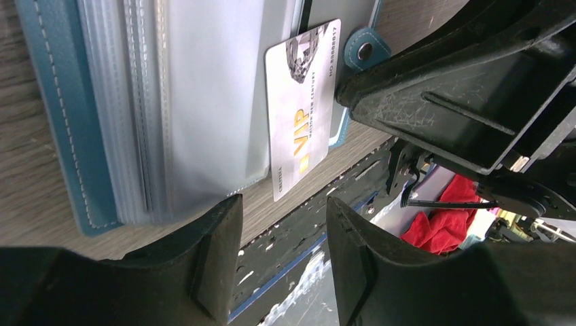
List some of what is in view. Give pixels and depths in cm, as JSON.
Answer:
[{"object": "grey wood-grain table", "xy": [17, 156], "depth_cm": 8.4}]

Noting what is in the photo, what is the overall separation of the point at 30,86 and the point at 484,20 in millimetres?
196

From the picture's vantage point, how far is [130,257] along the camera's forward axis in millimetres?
72

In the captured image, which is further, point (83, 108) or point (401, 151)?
point (401, 151)

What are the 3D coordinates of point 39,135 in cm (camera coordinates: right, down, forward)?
(-7.3, -0.9, 8.6)

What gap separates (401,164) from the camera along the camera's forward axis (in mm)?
302

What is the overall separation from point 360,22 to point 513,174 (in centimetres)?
21.7

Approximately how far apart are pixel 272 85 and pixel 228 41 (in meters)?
0.031

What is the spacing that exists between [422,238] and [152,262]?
20.81 inches

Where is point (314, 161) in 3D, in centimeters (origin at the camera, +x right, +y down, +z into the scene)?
(1.6, -0.2, 18.1)

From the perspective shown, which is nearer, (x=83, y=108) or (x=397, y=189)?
(x=83, y=108)

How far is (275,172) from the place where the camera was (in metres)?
0.152

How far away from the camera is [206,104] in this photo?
0.099 meters

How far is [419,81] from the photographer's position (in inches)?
5.38

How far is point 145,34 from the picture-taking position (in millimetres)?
77

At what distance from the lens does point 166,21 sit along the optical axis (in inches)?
3.04

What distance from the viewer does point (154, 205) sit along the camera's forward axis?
104 millimetres

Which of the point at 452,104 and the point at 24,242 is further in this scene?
the point at 452,104
